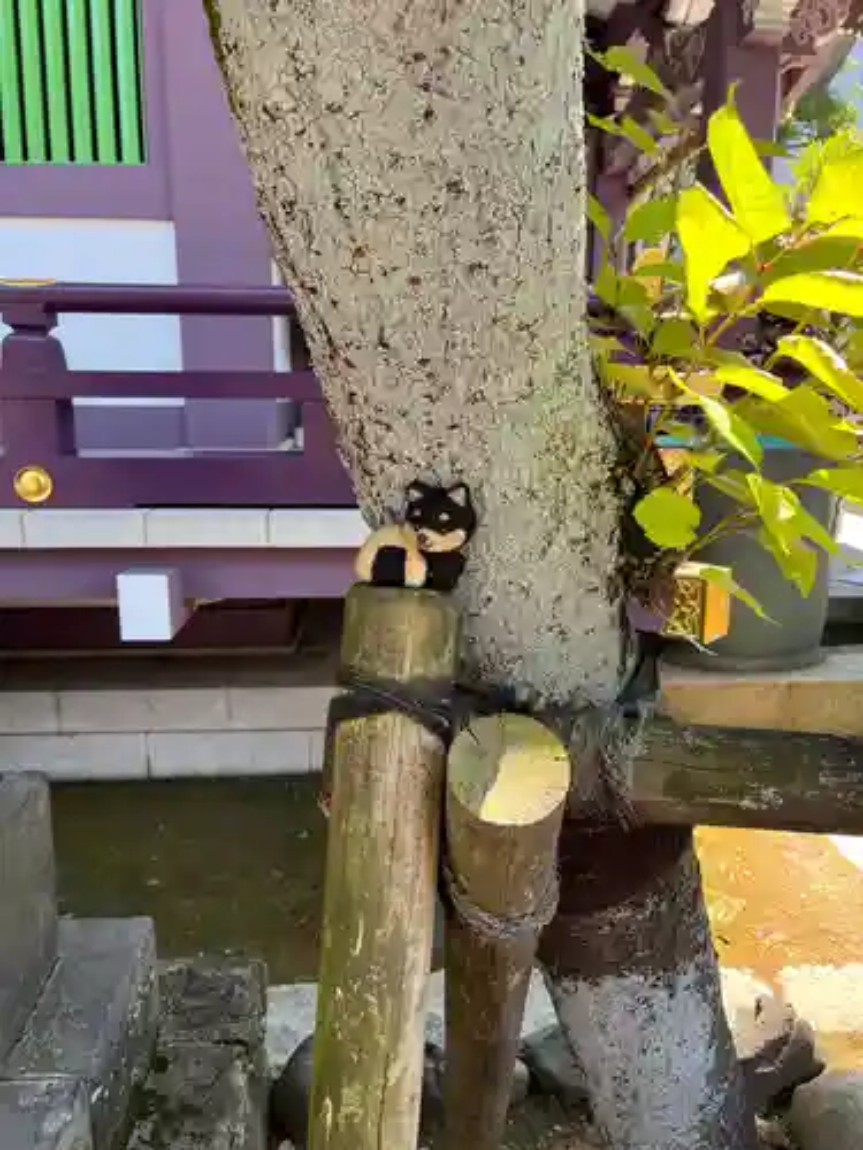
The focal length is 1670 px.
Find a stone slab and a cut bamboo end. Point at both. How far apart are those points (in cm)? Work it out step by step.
Stone slab: at (212, 1001), depth ≈ 201.4 cm
Cut bamboo end: at (509, 769), depth ≈ 132.6 cm
Gap across the image ≈ 48.7 cm
Depth gap = 201.4 − 132.6 = 68.8 cm
Total distance = √(gap across the image² + depth gap²) = √(48.7² + 68.8²) = 84.3 cm
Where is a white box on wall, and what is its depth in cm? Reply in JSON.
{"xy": [150, 603], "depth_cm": 309.0}
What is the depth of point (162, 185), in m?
3.52
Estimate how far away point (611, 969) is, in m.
1.55
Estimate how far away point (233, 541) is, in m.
3.11
